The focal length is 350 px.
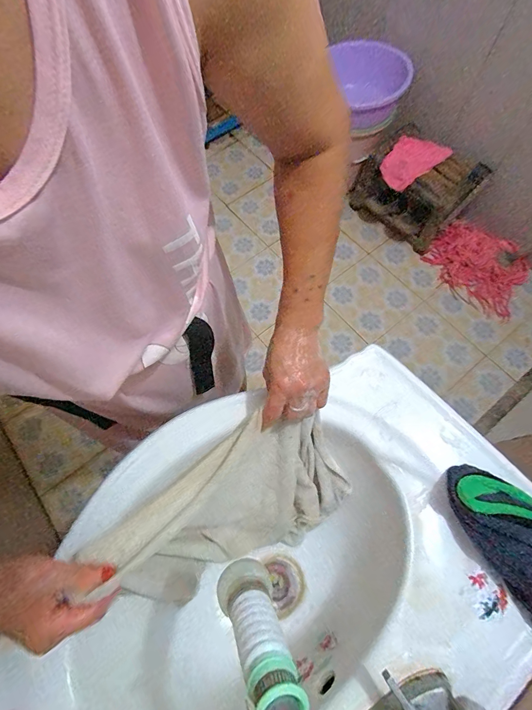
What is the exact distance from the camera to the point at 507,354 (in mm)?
1244

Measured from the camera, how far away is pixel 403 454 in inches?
16.45

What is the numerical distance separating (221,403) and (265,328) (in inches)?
36.78

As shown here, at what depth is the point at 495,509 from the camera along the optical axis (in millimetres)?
348

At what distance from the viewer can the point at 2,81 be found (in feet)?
0.47

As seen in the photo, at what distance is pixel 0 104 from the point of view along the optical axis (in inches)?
5.88

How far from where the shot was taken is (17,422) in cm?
55.8

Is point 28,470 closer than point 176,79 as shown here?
No

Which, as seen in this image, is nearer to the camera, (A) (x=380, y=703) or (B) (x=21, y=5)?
(B) (x=21, y=5)

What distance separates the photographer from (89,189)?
194 millimetres

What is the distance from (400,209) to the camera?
1.43 metres

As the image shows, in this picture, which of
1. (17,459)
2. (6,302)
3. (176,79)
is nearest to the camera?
(176,79)

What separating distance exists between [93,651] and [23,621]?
5.95 inches

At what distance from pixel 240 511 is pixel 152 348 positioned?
0.26 meters

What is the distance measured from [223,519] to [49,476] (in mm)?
308

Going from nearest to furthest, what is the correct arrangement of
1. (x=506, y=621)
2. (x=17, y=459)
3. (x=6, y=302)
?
(x=6, y=302) → (x=506, y=621) → (x=17, y=459)

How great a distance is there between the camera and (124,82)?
6.67 inches

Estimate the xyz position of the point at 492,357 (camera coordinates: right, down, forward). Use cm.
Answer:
(80.8, 0.8, 125.5)

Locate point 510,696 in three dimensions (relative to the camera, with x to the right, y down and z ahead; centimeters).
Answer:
(21.5, 30.0, 31.0)

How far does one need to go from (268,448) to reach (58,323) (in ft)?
0.94

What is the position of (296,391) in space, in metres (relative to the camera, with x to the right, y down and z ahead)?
(0.033, 0.040, 0.380)

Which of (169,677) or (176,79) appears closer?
(176,79)

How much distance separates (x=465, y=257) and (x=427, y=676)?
1407 mm
